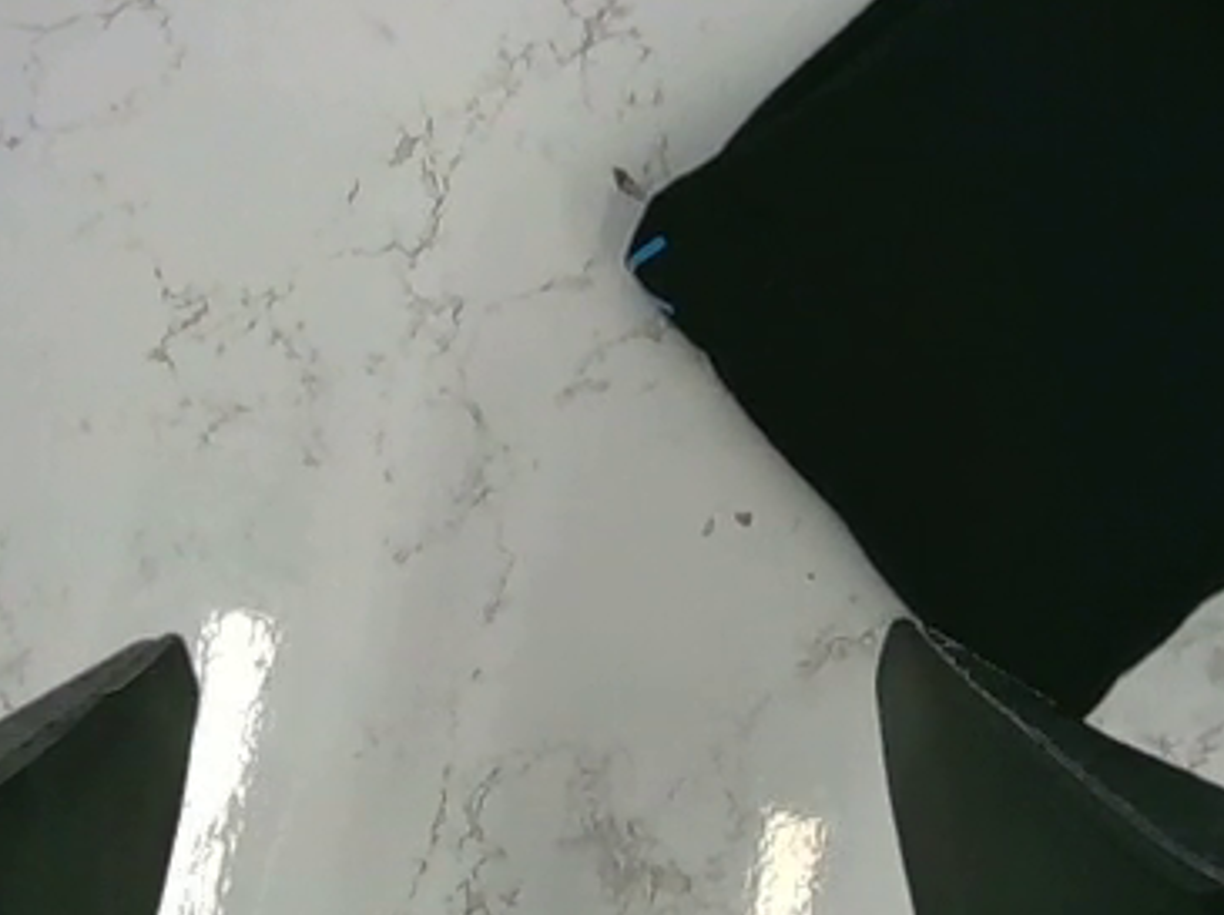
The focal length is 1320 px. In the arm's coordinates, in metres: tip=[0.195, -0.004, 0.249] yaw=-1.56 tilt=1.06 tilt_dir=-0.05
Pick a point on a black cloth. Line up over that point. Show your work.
Black cloth: pixel (1044, 266)
Spot straight below the gripper: (448, 712)
Gap right in the image: about 0.189 m
Gap up in the image: about 0.139 m
Image right, in the arm's axes = (cos(yaw), sin(yaw)) = (cos(-1.56), sin(-1.56)) = (0.011, -1.000)
Image up, in the arm's axes = (-sin(yaw), cos(yaw)) = (1.000, 0.011)
Move = gap right * image right + gap up * image up = 0.189 * (0.011, -1.000) + 0.139 * (1.000, 0.011) = (0.141, -0.187) m
Goal = tip + move = (0.195, -0.004) + (0.141, -0.187) = (0.336, -0.191) m
Length of the move = sqrt(0.141^2 + (-0.187)^2) = 0.234 m
Lined up to begin with (within 0.02 m)? 0.234 >= 0.02, so no
